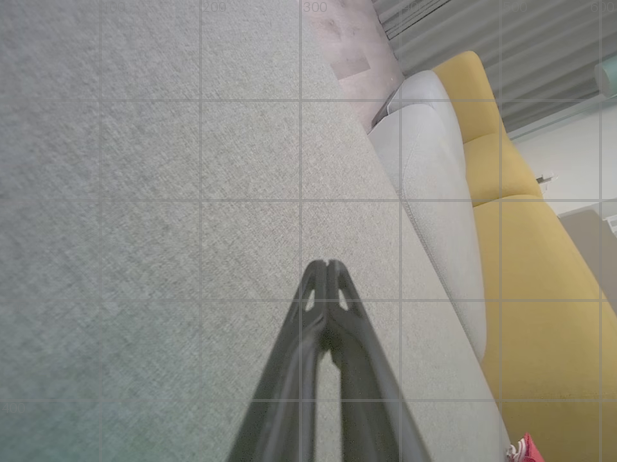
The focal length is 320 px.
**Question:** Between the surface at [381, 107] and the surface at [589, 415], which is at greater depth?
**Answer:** surface at [381, 107]

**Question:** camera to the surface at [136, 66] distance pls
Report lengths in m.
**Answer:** 0.144

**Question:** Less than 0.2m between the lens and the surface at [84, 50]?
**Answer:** Yes

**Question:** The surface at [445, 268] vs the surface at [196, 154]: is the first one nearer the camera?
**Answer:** No

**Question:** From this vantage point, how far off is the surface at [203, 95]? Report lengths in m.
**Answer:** 0.169

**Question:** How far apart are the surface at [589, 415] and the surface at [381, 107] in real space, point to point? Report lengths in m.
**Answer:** 1.906

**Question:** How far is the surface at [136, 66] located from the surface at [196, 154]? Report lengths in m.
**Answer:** 0.045

